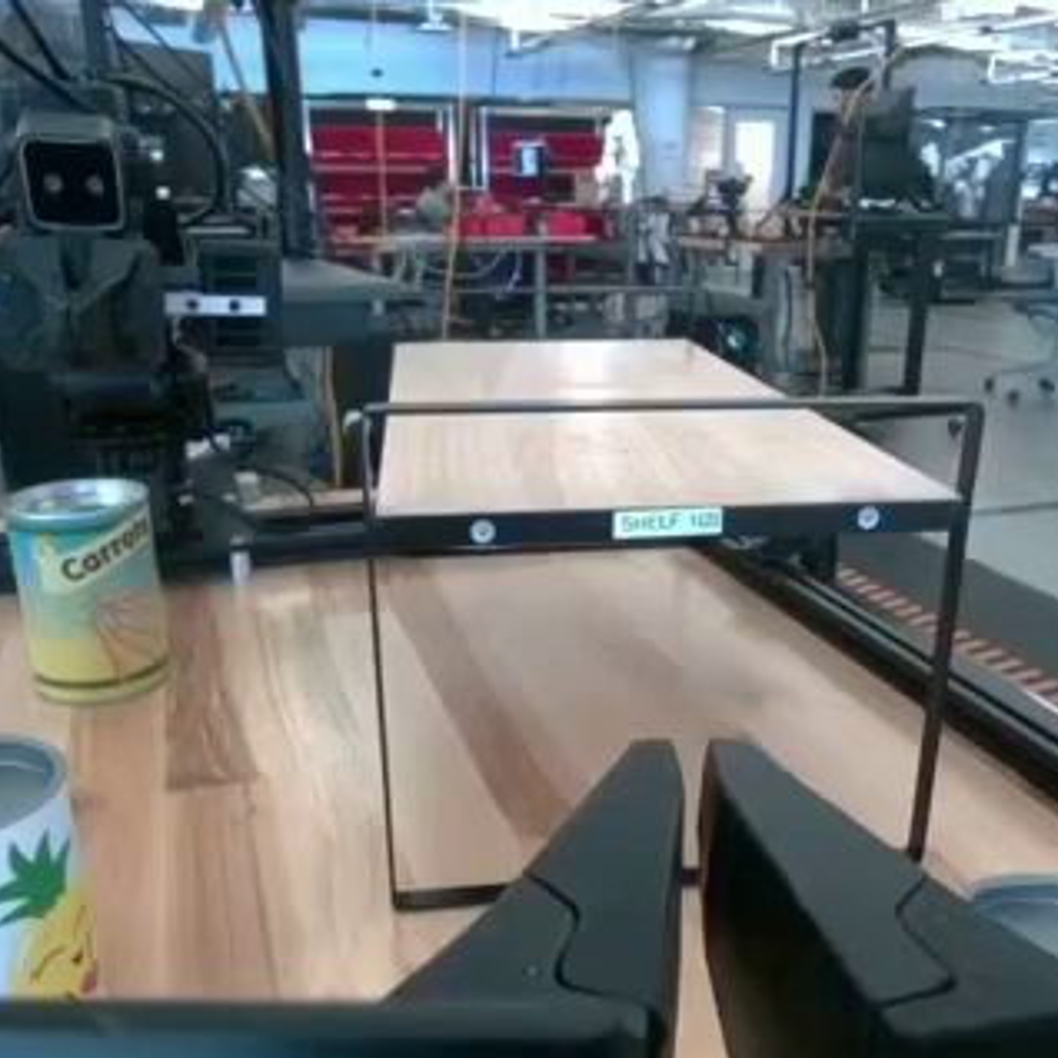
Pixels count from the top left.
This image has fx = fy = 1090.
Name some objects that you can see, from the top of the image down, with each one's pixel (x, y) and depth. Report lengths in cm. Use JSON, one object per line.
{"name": "red storage rack", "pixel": [573, 154], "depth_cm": 400.3}
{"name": "red storage rack", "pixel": [364, 171], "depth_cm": 385.2}
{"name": "wooden shelf", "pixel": [537, 477], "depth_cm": 38.5}

